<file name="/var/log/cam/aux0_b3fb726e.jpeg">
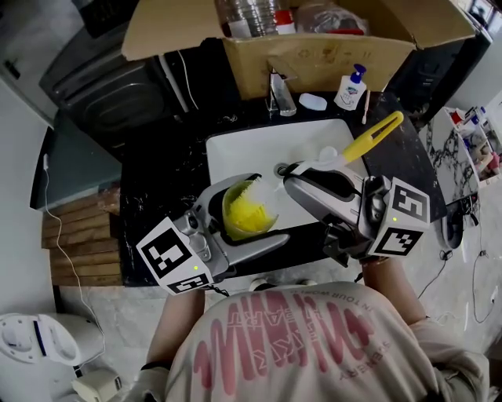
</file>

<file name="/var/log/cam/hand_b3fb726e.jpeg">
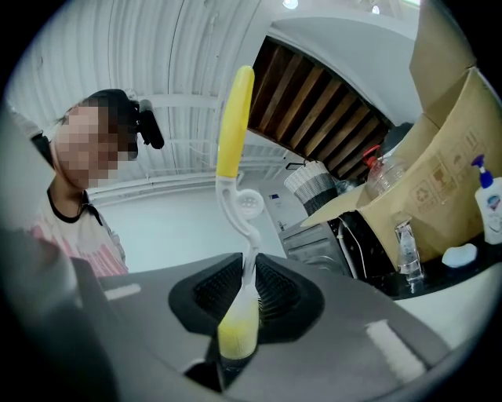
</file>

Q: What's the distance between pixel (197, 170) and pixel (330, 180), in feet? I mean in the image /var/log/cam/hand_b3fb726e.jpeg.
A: 7.0
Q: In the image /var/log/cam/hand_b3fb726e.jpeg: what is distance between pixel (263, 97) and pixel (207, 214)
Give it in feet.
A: 7.0
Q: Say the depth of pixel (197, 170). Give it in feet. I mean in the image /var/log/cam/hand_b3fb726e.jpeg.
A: 7.1
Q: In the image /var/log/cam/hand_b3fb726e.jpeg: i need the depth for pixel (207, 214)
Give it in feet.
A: 7.2
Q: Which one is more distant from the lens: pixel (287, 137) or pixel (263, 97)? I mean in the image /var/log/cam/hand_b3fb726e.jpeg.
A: pixel (287, 137)
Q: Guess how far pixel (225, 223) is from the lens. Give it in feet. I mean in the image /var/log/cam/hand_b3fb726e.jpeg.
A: 7.4
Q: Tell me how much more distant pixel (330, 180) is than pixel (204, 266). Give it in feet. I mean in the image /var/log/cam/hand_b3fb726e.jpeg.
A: 2.8
